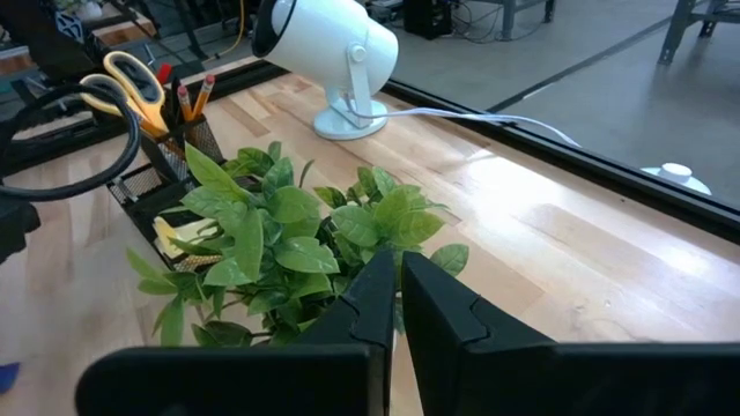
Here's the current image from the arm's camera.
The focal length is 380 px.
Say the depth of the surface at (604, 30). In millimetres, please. I'd estimate 2956 millimetres.
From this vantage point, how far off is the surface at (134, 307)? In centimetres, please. Looks like 32.1 centimetres.
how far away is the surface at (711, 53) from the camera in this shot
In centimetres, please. I'd say 240.8 centimetres.
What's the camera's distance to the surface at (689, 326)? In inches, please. 9.5 inches or so.
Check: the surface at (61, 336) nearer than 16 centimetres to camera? no
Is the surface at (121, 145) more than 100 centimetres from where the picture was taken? no
